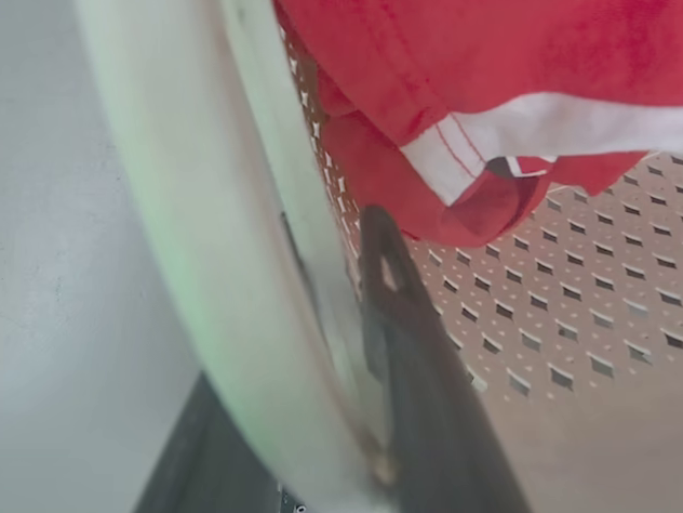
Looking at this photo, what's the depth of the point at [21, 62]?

about 15.9 in

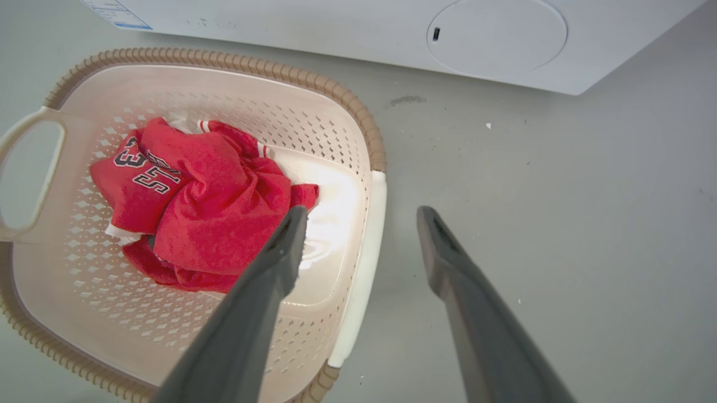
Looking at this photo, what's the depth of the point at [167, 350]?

about 8.8 in

